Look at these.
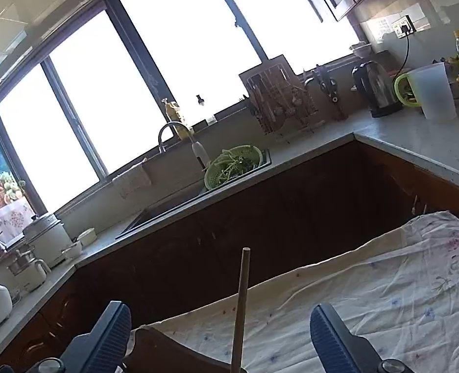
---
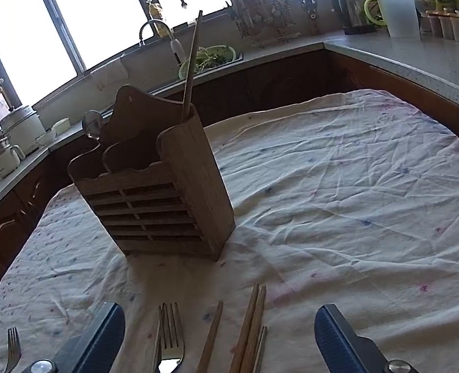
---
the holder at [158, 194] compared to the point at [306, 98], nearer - The holder at [158, 194].
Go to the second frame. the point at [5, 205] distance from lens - 1.04m.
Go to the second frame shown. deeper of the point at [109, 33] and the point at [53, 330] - The point at [109, 33].
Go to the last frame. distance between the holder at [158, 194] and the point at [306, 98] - 1.12m.
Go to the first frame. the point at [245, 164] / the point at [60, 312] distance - 1.10m.
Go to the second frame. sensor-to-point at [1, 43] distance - 1.71m.
